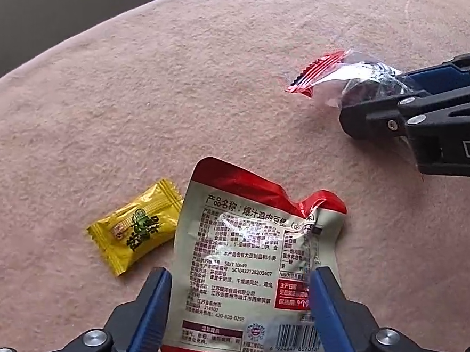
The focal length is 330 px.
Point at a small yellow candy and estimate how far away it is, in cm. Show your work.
Location: (136, 228)
Endpoints: (127, 204), (156, 248)
Size in pixels = √((156 − 127)² + (248 − 204)²) = 53 px
Physical size ≈ 2.4 cm
Depth = focal length × physical size ÷ size in pixels = 330 × 2.4 ÷ 53 = 14.9 cm
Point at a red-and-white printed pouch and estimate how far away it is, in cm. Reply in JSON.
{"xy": [248, 289], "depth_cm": 12.3}
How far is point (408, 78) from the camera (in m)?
0.15
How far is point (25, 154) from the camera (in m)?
0.17
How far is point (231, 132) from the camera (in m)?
0.17
